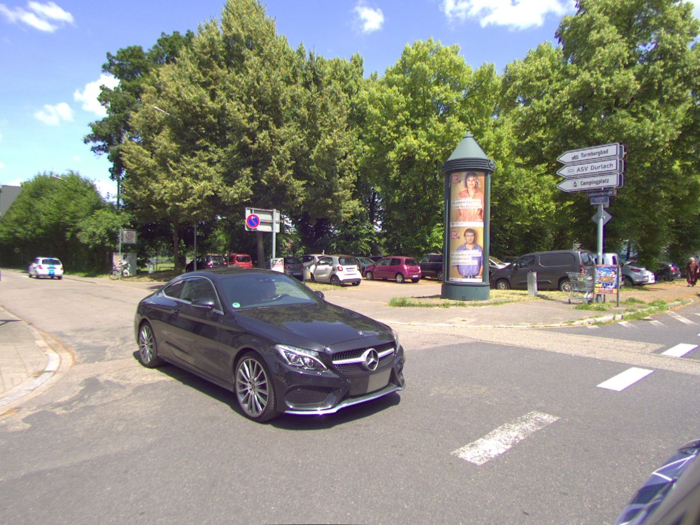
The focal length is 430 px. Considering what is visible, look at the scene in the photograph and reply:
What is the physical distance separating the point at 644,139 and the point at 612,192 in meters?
4.00

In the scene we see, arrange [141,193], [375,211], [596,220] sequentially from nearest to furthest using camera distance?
[596,220] < [141,193] < [375,211]

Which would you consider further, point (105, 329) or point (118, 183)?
point (118, 183)

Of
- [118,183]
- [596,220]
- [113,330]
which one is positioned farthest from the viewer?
[118,183]

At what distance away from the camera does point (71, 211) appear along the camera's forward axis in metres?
35.6

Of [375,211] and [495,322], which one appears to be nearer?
[495,322]

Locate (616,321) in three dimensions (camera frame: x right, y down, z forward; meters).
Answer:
(6.66, 1.41, 11.46)

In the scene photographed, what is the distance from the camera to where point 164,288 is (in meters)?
6.20

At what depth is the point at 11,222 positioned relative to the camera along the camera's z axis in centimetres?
4892

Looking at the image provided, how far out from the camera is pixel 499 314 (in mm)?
11975

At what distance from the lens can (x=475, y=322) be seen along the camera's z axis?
1106 cm

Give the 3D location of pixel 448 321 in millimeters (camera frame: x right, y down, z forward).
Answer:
(2460, 1433, 11242)

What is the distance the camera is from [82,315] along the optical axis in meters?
10.6

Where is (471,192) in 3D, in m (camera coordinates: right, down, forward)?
(3.82, -2.14, 14.08)

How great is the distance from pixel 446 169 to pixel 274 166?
8.21m

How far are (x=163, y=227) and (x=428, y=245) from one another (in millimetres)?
20569

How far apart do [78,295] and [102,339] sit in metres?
9.10

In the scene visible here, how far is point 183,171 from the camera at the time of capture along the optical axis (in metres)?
18.9

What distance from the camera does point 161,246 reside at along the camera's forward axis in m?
40.4

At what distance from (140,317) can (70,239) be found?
133 ft

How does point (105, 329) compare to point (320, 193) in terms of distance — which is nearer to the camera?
point (105, 329)

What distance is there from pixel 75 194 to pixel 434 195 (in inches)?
1235

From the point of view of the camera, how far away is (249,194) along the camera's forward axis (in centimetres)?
2018
